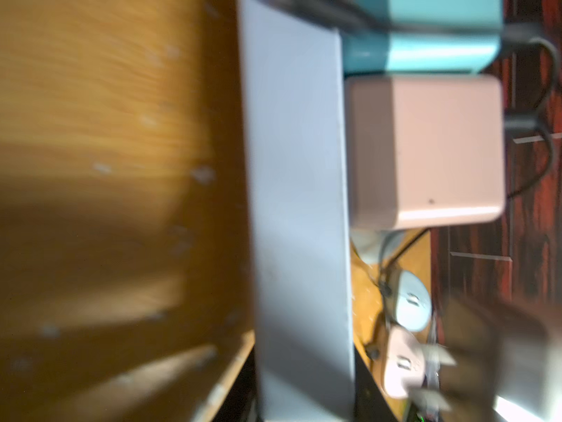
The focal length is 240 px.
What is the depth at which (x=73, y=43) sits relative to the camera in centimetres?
6.1

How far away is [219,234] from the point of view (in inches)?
3.63

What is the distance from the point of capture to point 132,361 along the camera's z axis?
2.78 inches

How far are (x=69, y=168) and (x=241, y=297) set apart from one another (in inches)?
2.68

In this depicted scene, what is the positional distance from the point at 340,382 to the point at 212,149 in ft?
0.27

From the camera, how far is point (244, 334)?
0.10 m

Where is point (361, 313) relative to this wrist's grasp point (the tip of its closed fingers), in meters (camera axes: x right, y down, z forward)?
(0.064, 0.034, 0.110)

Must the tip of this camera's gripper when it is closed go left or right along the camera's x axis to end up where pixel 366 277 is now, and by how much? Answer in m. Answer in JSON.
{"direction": "right", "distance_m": 0.071}

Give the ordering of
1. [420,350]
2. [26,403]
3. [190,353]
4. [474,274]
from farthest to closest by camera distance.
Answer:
[474,274] > [420,350] > [190,353] > [26,403]

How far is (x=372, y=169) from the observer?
5.9 cm

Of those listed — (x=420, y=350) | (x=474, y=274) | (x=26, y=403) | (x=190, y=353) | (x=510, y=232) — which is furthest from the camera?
(x=474, y=274)

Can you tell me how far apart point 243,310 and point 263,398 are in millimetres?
42

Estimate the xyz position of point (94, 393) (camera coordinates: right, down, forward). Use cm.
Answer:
(-4.7, 4.4, 6.4)

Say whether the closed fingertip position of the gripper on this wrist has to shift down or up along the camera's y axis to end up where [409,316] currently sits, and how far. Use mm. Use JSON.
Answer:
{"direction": "down", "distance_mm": 55}

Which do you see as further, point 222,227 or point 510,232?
point 510,232

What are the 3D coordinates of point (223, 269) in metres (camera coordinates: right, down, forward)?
(-0.022, 0.021, 0.094)

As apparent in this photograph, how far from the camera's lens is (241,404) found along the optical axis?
0.07m

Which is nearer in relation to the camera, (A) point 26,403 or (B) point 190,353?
(A) point 26,403

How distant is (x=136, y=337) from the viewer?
71 mm

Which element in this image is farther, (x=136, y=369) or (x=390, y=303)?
(x=390, y=303)

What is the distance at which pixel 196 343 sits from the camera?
0.09 m

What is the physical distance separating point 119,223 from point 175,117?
0.04 m

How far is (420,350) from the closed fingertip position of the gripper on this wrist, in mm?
220

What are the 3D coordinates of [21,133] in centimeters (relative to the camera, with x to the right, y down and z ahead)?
(-5.5, -1.5, 5.5)

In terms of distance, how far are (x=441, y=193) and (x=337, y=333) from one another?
0.04 metres

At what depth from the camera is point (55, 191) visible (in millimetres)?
59

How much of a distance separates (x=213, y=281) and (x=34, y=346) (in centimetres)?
4.5
